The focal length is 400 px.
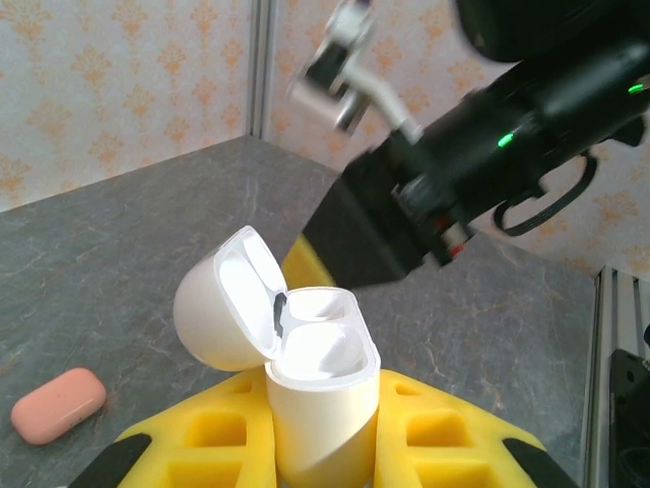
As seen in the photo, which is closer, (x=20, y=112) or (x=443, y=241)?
(x=443, y=241)

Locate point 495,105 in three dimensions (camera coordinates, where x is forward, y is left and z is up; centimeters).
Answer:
(19.0, -8.4, 6.7)

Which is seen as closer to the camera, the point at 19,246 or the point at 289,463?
the point at 289,463

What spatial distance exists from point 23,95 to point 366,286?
21.90 inches

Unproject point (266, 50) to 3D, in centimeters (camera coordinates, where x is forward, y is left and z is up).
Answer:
(80.3, 10.8, 39.3)

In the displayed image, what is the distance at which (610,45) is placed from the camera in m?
0.176

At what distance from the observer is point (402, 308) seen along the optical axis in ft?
1.595

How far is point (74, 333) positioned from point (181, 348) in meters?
0.103

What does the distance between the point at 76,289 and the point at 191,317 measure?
0.440 meters

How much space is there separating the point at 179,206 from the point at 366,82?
459 millimetres

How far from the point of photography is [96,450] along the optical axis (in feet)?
0.989

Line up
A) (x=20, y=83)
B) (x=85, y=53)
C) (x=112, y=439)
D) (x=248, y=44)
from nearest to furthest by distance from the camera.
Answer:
(x=112, y=439)
(x=20, y=83)
(x=85, y=53)
(x=248, y=44)

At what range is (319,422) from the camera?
65 mm

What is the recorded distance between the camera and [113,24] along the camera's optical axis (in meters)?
0.571

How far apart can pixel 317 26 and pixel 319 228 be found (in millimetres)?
676

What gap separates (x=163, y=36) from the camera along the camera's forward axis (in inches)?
25.24

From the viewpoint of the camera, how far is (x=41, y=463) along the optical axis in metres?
0.289

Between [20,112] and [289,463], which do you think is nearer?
[289,463]

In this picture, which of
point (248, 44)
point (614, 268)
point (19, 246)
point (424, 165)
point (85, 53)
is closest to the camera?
point (424, 165)

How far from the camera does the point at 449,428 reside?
6.8cm

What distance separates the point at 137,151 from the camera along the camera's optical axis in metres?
0.688

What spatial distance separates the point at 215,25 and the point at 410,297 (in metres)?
0.593

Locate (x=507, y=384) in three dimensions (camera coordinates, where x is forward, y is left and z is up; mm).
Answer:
(414, -195, -146)
